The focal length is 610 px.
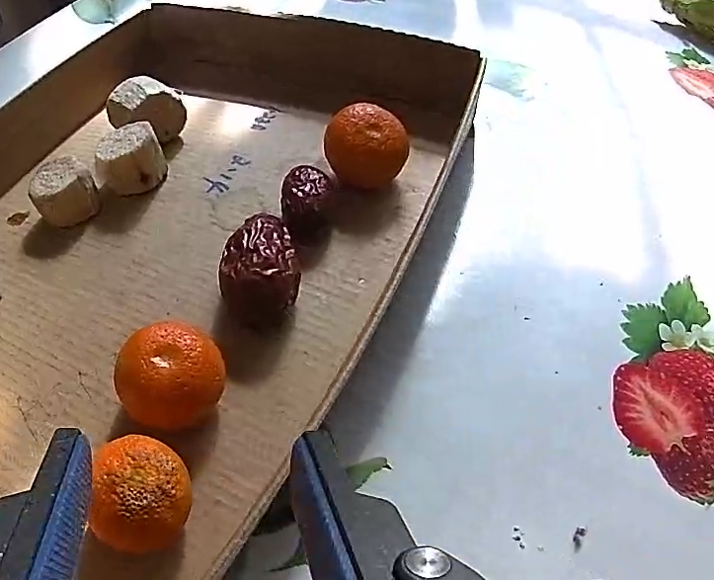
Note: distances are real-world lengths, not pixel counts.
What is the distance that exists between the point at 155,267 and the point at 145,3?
0.865 ft

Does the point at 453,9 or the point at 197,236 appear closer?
the point at 197,236

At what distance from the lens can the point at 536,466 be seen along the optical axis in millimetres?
179

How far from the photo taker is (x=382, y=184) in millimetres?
248

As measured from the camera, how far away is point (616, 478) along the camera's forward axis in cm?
17.6

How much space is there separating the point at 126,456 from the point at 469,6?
1.222 ft

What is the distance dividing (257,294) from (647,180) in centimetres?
20.1

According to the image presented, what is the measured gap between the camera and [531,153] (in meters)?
0.279

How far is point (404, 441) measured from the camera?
0.605ft

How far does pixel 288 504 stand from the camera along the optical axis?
169mm

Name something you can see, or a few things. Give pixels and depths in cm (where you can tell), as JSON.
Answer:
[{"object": "table", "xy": [540, 395], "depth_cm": 19.6}, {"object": "cardboard tray", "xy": [423, 207]}]

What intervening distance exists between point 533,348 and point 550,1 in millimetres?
317

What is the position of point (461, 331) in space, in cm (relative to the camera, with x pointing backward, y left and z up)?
(-21.2, -3.7, -1.4)

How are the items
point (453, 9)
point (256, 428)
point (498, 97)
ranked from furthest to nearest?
point (453, 9) → point (498, 97) → point (256, 428)

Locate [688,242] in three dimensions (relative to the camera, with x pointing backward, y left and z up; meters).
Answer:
(-0.244, -0.153, 0.020)

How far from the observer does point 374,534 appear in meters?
0.088

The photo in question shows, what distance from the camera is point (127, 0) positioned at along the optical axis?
0.374 m

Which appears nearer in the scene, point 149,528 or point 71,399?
point 149,528
